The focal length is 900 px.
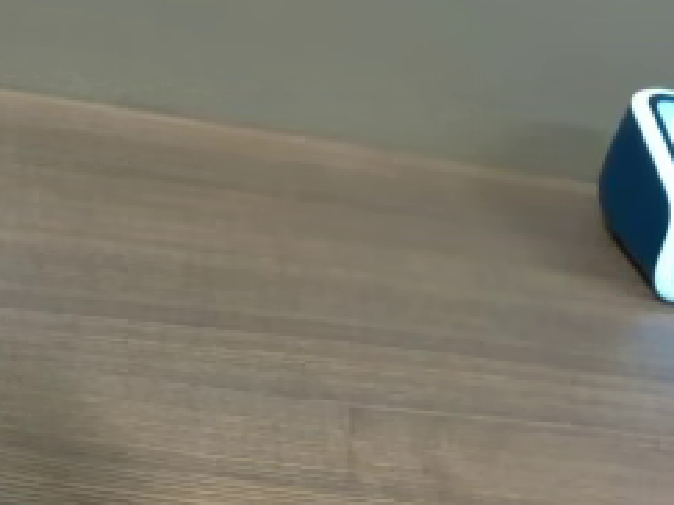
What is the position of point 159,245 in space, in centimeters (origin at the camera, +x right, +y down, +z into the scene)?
(-9.4, -0.4, 46.9)

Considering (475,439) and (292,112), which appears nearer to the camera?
(475,439)

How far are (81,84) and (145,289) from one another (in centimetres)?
22.6

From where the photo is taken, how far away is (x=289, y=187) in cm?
56.0

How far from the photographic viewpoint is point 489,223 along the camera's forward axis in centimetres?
58.2

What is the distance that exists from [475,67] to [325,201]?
0.154m

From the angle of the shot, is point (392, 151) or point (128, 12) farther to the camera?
point (392, 151)

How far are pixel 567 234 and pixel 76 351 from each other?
33.9cm

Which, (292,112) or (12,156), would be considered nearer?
(12,156)

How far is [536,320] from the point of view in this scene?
0.497 metres

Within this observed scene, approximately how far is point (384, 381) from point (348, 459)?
0.057 meters

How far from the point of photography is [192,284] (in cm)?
44.7

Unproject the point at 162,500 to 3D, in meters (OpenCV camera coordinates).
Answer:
(-0.064, 0.091, 0.326)

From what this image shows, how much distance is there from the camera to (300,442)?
0.371 m

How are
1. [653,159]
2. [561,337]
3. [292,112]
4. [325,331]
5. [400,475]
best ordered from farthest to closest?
1. [292,112]
2. [653,159]
3. [561,337]
4. [325,331]
5. [400,475]

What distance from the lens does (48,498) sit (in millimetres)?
313

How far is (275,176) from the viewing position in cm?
57.1

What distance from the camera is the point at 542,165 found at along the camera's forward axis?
2.204 ft

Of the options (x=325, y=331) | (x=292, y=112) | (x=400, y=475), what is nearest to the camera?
(x=400, y=475)

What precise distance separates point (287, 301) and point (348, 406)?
0.077 metres

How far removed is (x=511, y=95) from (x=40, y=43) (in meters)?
0.324

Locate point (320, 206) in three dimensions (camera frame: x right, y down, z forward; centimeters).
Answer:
(-1.1, -2.8, 54.8)

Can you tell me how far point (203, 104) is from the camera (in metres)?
0.615
